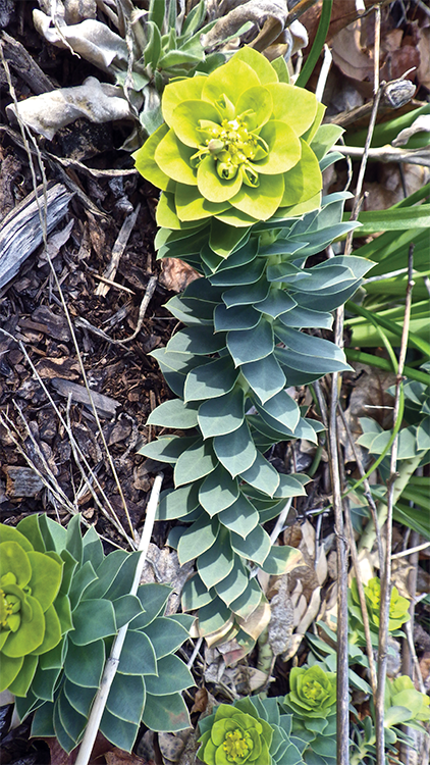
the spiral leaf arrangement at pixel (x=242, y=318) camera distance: 23.6cm.
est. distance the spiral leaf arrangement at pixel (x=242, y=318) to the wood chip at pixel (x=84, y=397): 9.9cm.
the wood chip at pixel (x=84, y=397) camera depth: 28.2cm.
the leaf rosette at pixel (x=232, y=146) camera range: 20.8cm.
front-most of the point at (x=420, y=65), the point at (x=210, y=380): The point at (x=210, y=380).
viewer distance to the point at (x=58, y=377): 27.7cm.
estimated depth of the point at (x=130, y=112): 27.1cm.
